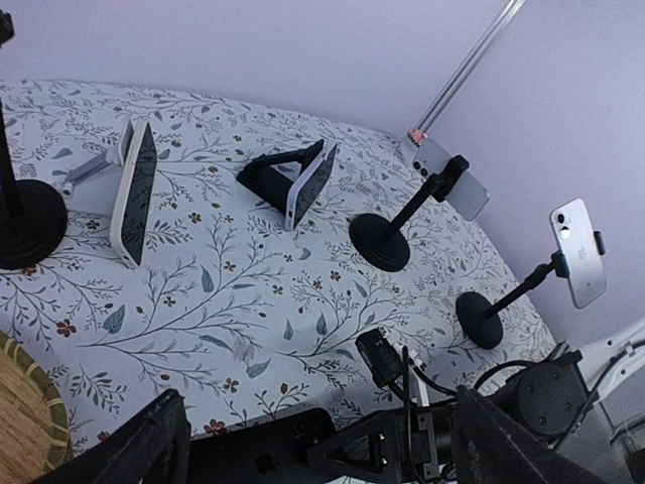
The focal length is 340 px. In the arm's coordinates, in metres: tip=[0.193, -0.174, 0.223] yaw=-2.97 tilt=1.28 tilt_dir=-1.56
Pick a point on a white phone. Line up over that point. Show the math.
White phone: at (309, 184)
Where the gripper would land: (195, 464)
Offset right in the picture ≈ 0.065 m
Offset up in the picture ≈ 0.339 m
Picture right, in the arm's axes = (cos(yaw), sin(yaw)) = (cos(-2.97), sin(-2.97)) = (-0.985, -0.171)
Picture up, in the arm's axes = (-sin(yaw), cos(yaw)) = (0.171, -0.985)
Move = offset right × picture right + offset up × picture up = 0.065 × (-0.985, -0.171) + 0.339 × (0.171, -0.985) = (-0.006, -0.345) m
New position = tip + move = (0.193, -0.174) + (-0.006, -0.345) = (0.187, -0.519) m
Length of the move = √((-0.006)² + (-0.345)²) = 0.345 m
Already lined up (within 0.02 m)? 0.345 ≥ 0.02, so no
